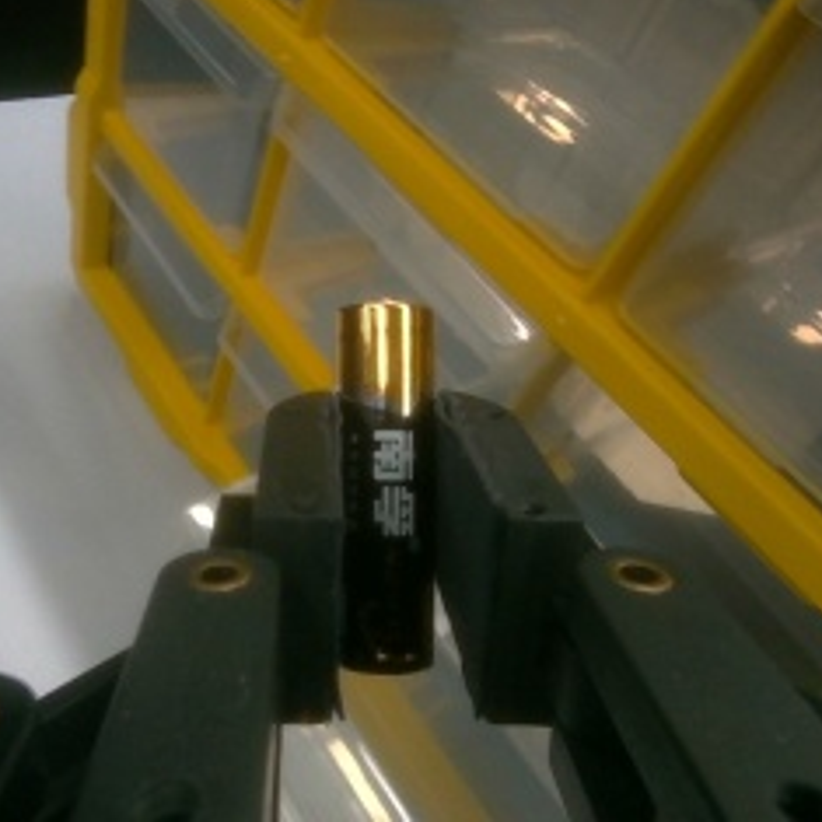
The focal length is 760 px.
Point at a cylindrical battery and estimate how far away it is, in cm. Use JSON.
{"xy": [383, 327], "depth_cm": 11.1}
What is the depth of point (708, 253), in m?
0.155
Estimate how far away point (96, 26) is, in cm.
32.3
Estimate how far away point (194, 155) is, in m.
0.303
